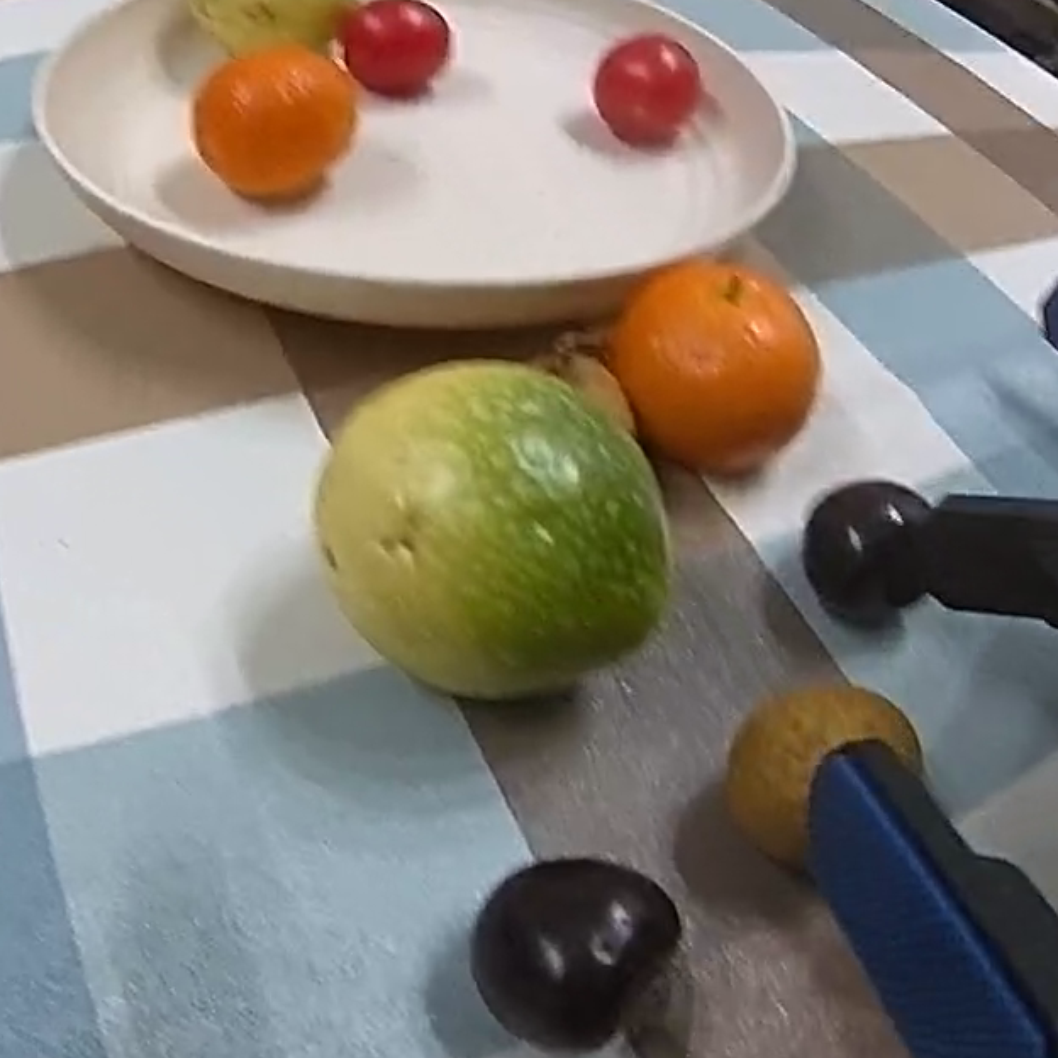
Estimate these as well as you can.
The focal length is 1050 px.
To reach the speckled green fruit seen at (490, 533) starting at the orange seen at (707, 350), which would be the wrong way to move in the image, left or right?
=> right
Which has fewer pixel columns between it and the image's left edge: the orange seen at (707, 350) or the speckled green fruit seen at (490, 533)?
=> the speckled green fruit
